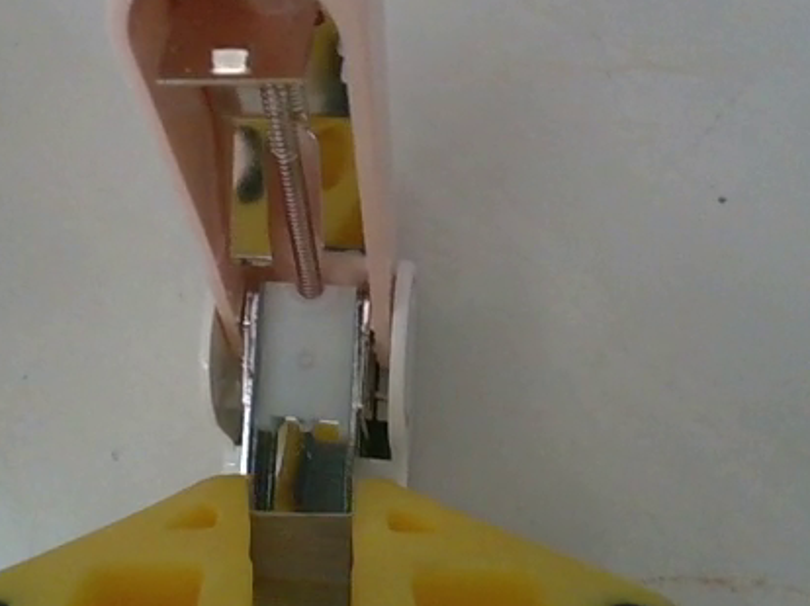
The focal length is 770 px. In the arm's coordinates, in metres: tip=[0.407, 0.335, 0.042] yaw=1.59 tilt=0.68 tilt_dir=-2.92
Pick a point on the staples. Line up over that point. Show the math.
Staples: pixel (300, 599)
Spot straight below the gripper: (306, 519)
Error right in the image: about 0.000 m
Error up in the image: about -0.008 m
Image right, in the arm's axes = (cos(yaw), sin(yaw)) = (cos(1.59), sin(1.59)) = (-0.019, 1.000)
Image up, in the arm's axes = (-sin(yaw), cos(yaw)) = (-1.000, -0.019)
Move = error right * image right + error up * image up = 0.000 * (-0.019, 1.000) + (-0.008) * (-1.000, -0.019) = (0.008, 0.000) m
New position = tip + move = (0.407, 0.335) + (0.008, 0.000) = (0.415, 0.335) m
Distance to move = sqrt(0.008^2 + 0.000^2) = 0.008 m
Already lined up (within 0.02 m)? 0.008 < 0.02, so yes
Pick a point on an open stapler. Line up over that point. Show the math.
Open stapler: pixel (263, 32)
Spot straight below the gripper: (306, 519)
Error right in the image: about 0.002 m
Error up in the image: about 0.045 m
Image right, in the arm's axes = (cos(yaw), sin(yaw)) = (cos(1.59), sin(1.59)) = (-0.019, 1.000)
Image up, in the arm's axes = (-sin(yaw), cos(yaw)) = (-1.000, -0.019)
Move = error right * image right + error up * image up = 0.002 * (-0.019, 1.000) + 0.045 * (-1.000, -0.019) = (-0.045, 0.001) m
New position = tip + move = (0.407, 0.335) + (-0.045, 0.001) = (0.362, 0.336) m
Distance to move = sqrt((-0.045)^2 + 0.001^2) = 0.045 m
Already lined up (within 0.02 m)? 0.045 >= 0.02, so no
